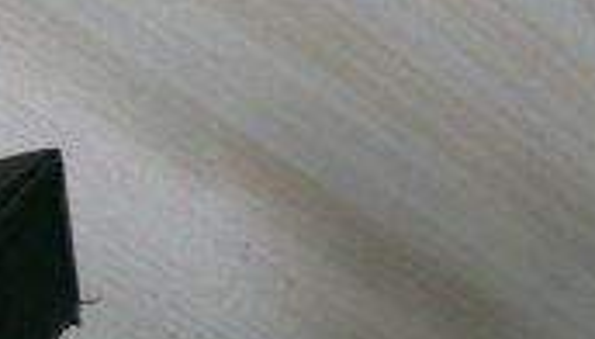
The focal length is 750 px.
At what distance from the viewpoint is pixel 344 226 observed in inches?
5.31

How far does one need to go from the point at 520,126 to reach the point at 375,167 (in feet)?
0.087

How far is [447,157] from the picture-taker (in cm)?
13.1

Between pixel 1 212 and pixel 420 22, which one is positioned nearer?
pixel 1 212

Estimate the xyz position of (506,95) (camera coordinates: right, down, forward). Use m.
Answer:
(0.037, -0.013, 0.128)

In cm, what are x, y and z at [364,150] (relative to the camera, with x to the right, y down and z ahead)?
(1.2, -0.3, 13.3)

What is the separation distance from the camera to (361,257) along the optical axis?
13.5cm

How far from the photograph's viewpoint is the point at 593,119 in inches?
5.00

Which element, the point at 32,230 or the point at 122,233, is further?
the point at 122,233

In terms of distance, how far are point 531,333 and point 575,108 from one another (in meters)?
0.041

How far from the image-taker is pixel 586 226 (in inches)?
5.10

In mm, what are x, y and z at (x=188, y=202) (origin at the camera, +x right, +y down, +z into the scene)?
(-19, 6, 138)

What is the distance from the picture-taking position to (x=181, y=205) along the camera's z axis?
0.138 metres

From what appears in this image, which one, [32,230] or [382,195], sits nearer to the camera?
[32,230]

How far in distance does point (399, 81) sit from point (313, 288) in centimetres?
4.0

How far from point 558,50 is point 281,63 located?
0.159 ft

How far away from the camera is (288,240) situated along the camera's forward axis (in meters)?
0.136

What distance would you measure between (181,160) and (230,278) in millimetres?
23

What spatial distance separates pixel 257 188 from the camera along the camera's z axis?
136 millimetres

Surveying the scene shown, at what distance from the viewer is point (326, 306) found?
137 mm

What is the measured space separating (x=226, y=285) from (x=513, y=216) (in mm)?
53
